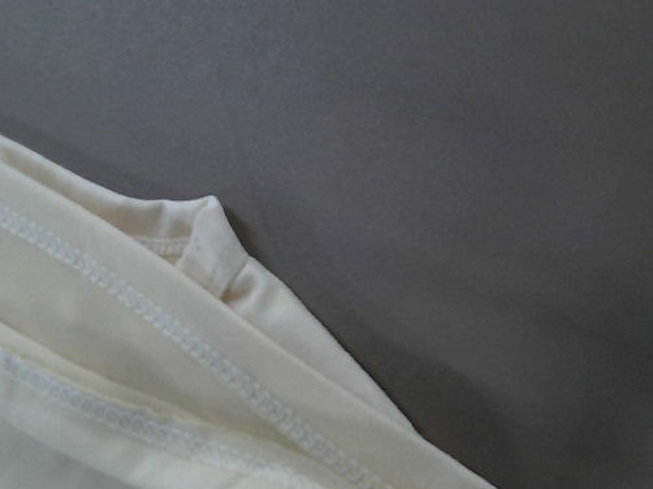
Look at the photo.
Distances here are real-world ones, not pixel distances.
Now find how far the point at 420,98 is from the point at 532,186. 38 mm
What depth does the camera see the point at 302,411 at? 163 mm
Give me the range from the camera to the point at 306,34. 172 mm
